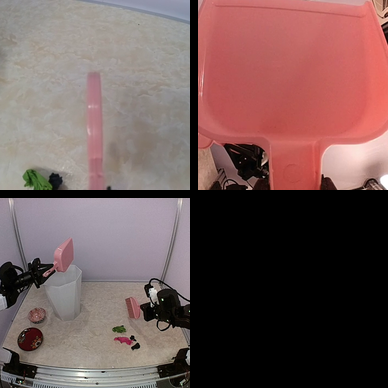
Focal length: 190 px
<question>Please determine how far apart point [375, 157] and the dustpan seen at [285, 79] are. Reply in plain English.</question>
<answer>About 0.97m, straight-line.</answer>
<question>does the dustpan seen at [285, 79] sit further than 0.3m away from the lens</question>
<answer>No</answer>
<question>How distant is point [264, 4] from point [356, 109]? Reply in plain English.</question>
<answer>~0.11m</answer>
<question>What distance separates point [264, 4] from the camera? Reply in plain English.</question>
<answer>Somewhere near 0.15m.</answer>
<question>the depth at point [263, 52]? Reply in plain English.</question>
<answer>Estimated at 0.14m.</answer>
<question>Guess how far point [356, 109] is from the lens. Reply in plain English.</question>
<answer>It's roughly 0.13m from the lens.</answer>
